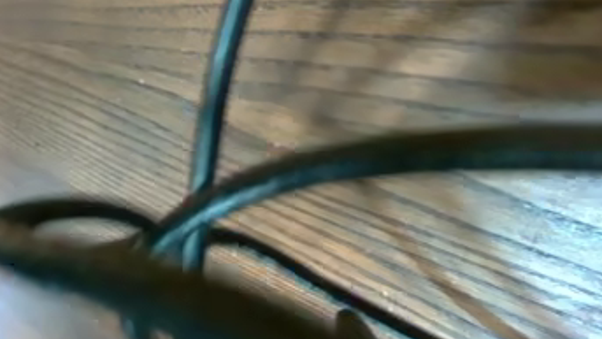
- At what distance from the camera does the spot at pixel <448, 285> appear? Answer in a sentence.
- The depth is 0.138 meters.
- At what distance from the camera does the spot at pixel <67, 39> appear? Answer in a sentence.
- The depth is 0.192 meters.
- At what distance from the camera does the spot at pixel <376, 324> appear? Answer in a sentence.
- The depth is 0.165 meters.
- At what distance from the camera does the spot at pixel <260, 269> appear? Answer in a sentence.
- The depth is 0.190 meters.
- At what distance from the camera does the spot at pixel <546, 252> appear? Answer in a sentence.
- The depth is 0.116 meters.
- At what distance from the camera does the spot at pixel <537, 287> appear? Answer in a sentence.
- The depth is 0.122 meters.
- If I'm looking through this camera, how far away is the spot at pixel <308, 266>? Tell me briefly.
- Somewhere near 0.171 meters.
